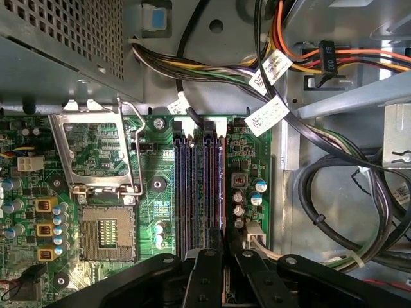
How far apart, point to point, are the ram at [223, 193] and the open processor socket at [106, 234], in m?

0.094m.

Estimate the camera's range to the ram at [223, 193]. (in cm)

16.4cm.

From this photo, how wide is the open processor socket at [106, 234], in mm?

40mm.

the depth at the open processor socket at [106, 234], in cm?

18.6cm.

